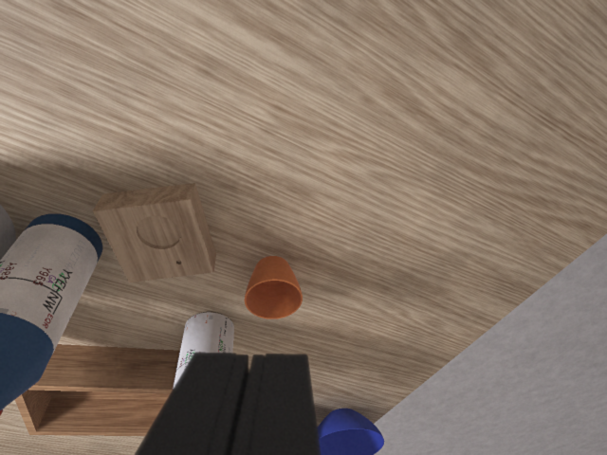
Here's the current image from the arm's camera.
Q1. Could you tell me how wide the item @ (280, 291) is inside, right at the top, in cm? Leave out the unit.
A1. 5

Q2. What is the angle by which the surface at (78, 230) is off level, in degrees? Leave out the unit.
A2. 89

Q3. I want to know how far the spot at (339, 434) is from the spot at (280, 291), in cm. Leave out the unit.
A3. 33

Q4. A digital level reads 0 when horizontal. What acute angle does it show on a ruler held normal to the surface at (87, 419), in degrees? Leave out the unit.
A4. 0

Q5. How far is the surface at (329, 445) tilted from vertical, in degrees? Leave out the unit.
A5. 35

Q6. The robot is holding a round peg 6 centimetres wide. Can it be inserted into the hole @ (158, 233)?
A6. no

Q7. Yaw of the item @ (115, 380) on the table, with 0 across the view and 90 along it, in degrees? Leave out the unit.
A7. 12

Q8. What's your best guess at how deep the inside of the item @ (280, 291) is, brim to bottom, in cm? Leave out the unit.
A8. 4

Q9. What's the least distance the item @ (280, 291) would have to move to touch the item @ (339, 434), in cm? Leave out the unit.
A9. 24

